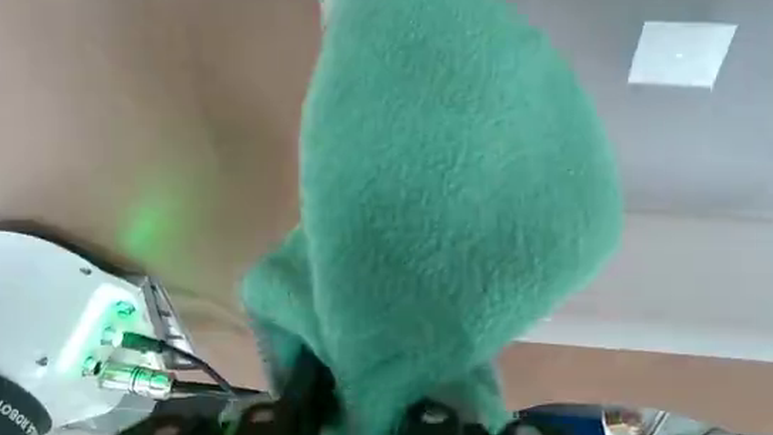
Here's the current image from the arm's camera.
- Before grasping the green cloth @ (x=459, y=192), what lateral and vertical alignment move is needed? No need to be exact. Spell it out.
- right: two centimetres, then up: five centimetres
